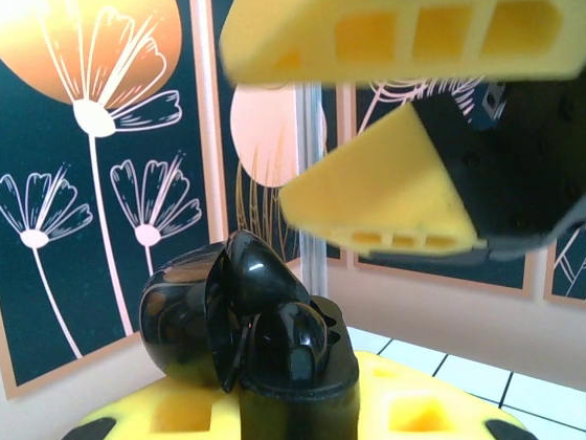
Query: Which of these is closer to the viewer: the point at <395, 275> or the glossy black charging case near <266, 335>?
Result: the glossy black charging case near <266, 335>
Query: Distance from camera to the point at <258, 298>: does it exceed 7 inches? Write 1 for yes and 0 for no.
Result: 0
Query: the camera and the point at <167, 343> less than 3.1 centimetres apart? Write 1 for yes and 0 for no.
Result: 0
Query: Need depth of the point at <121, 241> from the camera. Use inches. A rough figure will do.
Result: 22 inches
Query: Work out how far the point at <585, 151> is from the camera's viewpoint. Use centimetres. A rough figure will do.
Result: 10 centimetres
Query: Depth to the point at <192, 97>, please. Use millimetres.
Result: 629 millimetres
